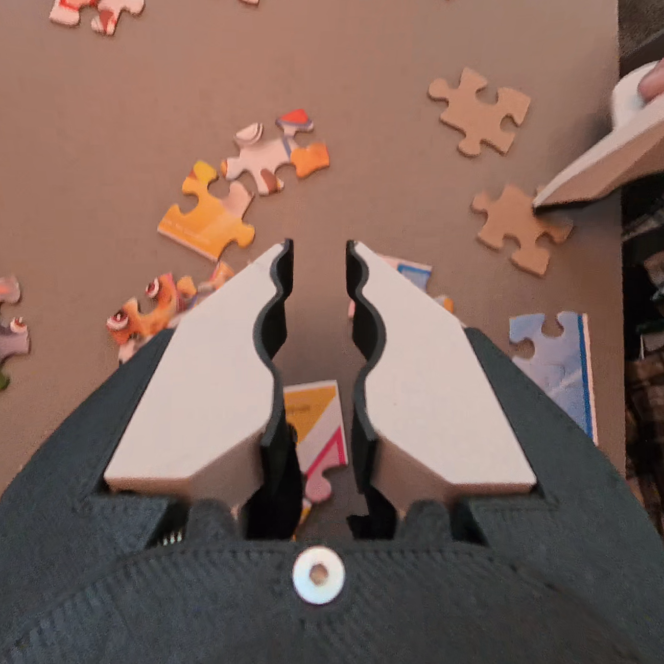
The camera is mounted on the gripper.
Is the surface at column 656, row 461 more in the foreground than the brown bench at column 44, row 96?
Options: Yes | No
No
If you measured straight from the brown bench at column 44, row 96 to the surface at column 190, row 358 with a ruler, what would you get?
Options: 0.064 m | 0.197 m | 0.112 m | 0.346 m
0.197 m
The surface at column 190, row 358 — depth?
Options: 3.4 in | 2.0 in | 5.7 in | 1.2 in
3.4 in
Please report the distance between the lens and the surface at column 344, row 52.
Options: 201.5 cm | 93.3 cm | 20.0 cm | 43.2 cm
20.0 cm
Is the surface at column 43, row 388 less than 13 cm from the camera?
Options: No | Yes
No
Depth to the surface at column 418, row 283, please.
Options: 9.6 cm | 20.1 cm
20.1 cm
